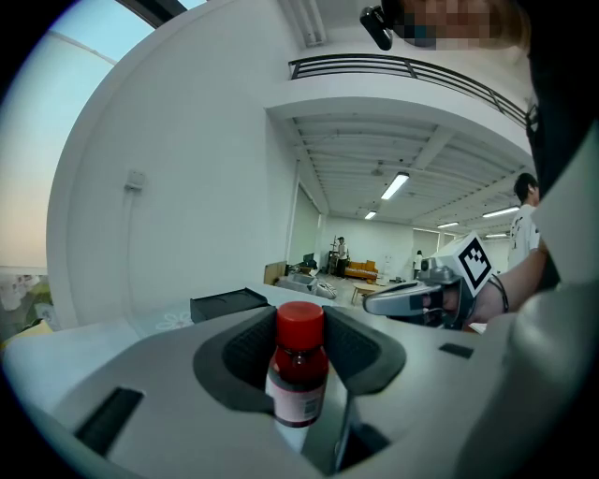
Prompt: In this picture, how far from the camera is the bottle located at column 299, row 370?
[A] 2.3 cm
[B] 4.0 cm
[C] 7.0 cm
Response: C

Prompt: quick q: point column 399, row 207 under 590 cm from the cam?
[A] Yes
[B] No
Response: A

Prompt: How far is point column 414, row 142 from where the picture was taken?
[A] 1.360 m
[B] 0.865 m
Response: A

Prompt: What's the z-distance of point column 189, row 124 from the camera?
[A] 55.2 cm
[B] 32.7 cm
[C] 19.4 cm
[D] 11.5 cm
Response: A

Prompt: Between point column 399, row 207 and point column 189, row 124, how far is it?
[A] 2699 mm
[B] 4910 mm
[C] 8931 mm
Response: B

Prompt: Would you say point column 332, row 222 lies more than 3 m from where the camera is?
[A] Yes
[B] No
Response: A

